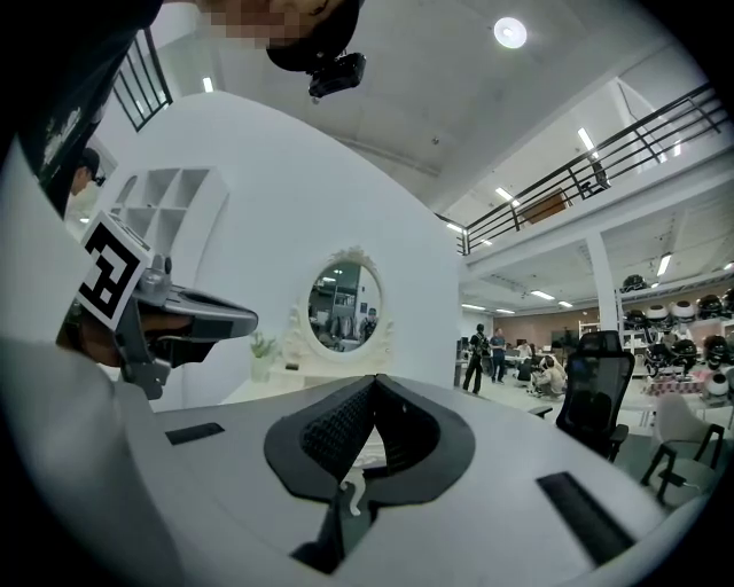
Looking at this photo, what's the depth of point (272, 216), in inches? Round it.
36 in
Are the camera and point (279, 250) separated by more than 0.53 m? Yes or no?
yes
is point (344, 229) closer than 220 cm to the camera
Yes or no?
yes
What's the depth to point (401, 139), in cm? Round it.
356 cm
